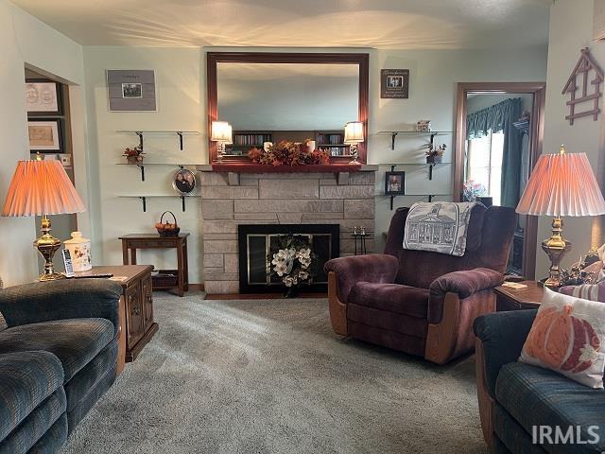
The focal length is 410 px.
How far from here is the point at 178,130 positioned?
425cm

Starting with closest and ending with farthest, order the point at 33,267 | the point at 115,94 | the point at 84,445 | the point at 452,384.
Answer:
1. the point at 84,445
2. the point at 452,384
3. the point at 33,267
4. the point at 115,94

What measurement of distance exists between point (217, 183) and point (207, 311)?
1.31m

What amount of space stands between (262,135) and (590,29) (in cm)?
279

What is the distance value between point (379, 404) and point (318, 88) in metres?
3.20

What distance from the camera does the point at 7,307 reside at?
82.8 inches

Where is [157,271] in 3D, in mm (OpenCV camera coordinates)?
(-1551, 480, 4395)

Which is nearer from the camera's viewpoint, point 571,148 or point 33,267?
point 571,148

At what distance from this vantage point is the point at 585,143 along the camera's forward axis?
2594 millimetres

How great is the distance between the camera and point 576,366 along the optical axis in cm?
144

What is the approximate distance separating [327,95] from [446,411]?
10.6ft

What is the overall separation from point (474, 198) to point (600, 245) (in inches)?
144

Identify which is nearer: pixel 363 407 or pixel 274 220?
pixel 363 407

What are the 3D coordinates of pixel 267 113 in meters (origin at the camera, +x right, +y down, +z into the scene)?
(-0.36, -1.17, 4.24)

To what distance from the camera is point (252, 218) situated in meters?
4.25

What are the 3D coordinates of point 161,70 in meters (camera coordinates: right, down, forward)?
(-1.44, -1.59, 4.19)

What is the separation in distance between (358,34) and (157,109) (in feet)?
6.99

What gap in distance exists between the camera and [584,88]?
259cm

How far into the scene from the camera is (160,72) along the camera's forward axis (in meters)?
4.19

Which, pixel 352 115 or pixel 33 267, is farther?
pixel 352 115

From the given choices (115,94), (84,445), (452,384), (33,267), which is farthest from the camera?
(115,94)

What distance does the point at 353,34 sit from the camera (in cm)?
383

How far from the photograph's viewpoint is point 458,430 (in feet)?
6.20
